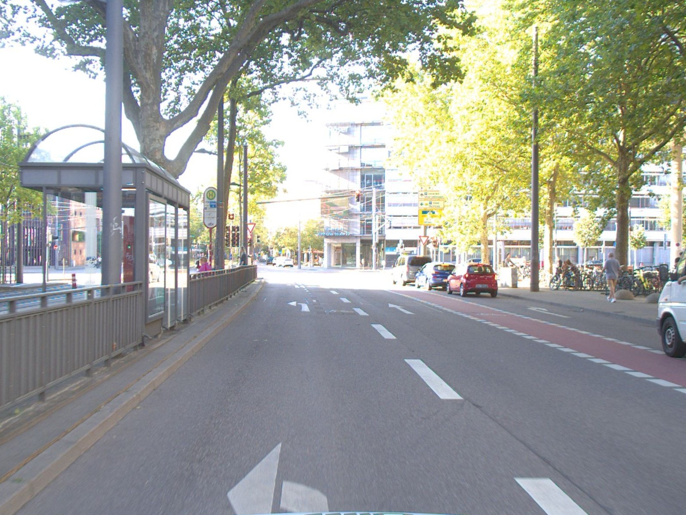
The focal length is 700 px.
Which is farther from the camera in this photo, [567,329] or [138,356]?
[567,329]

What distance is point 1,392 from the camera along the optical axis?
5322 mm

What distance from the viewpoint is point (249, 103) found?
30721mm

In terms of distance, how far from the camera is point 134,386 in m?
7.74

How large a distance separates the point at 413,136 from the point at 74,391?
46038mm

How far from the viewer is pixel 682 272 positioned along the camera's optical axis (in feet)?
39.6

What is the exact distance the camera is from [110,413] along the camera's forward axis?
245 inches

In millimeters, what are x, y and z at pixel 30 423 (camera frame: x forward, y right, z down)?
(5692, -2575, 1301)

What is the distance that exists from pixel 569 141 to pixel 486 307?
32.1 ft

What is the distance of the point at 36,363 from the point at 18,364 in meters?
0.43

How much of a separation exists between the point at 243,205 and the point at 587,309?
22.7 meters

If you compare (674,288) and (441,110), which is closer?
(674,288)

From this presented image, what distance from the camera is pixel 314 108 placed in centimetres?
2878

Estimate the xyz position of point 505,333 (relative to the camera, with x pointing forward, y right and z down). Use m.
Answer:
(15.86, 3.67, 1.62)

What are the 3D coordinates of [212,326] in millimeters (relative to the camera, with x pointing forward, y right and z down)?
(14339, -2689, 1361)

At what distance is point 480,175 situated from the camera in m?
40.8

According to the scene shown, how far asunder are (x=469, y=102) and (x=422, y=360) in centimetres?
2664

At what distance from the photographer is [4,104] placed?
3781 cm

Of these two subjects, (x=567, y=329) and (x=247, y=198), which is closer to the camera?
(x=567, y=329)

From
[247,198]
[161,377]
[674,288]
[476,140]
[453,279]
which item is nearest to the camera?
[161,377]

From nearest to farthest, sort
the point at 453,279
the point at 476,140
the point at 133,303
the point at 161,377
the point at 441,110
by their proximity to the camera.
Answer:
the point at 161,377
the point at 133,303
the point at 453,279
the point at 476,140
the point at 441,110

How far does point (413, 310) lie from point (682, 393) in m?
14.0

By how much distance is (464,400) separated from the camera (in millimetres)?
7845
